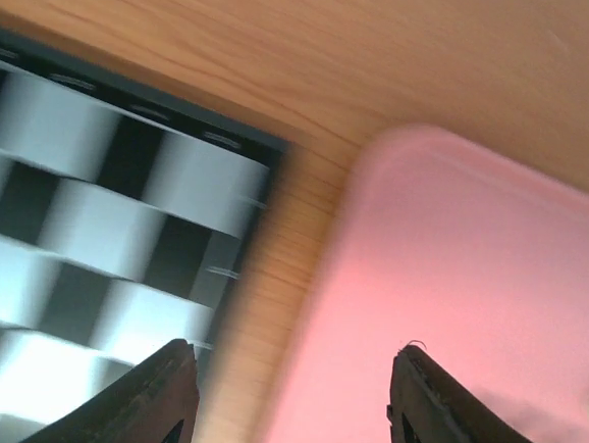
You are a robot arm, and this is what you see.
1. In three-dimensional space, how far apart are the point at (393, 252) and the point at (583, 105)?
5.1 inches
2. How far is the point at (529, 309) from me, looking through this camera?
7.9 inches
3. Check whether the distance from the camera to the point at (66, 64) exceeds 20 inches.
No
4. Give me the range from the camera to the point at (583, 105).
8.2 inches
